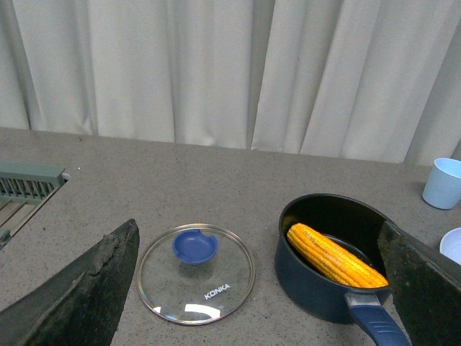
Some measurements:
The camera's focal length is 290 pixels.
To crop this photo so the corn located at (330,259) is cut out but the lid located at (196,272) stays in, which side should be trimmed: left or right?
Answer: Right
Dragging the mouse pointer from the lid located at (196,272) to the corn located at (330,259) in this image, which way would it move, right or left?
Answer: Right
